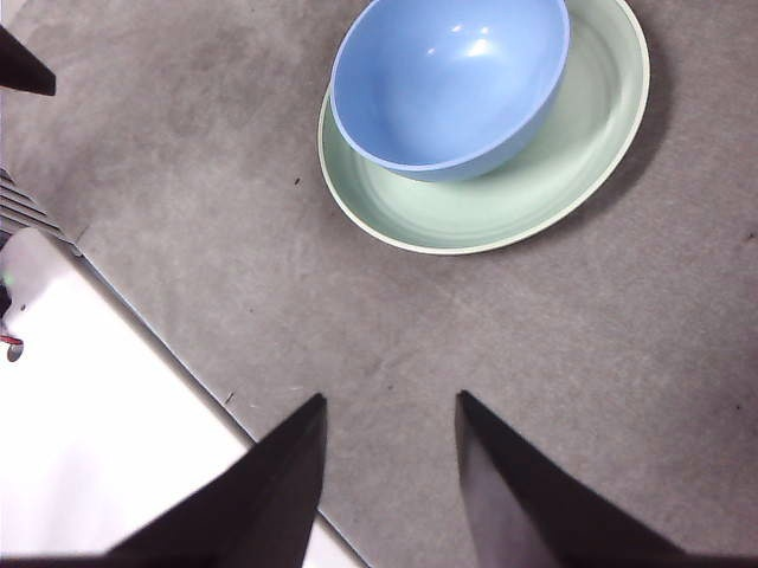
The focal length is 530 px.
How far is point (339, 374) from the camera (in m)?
0.330
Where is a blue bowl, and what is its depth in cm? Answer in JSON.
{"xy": [445, 83], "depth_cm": 35.1}
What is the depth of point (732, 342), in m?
0.255
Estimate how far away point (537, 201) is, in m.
0.304
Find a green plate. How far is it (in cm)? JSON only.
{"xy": [495, 210], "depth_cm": 31.7}
